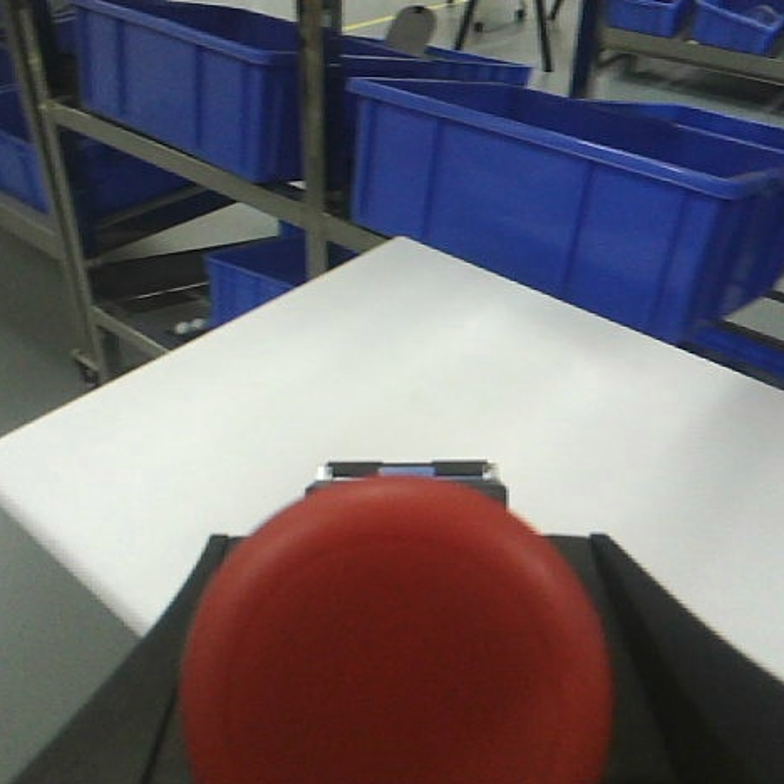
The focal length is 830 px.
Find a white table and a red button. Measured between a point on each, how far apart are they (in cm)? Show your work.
White table: pixel (578, 421), depth: about 64.7 cm
Red button: pixel (397, 644), depth: about 7.5 cm
Gap across the image: about 13.5 cm
Depth gap = 64.7 - 7.5 = 57.2 cm
Distance = sqrt(gap across the image^2 + depth gap^2) = sqrt(13.5^2 + 57.2^2) = 58.8 cm
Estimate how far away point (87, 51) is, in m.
1.300
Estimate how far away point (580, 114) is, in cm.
115.3
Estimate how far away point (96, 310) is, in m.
1.664
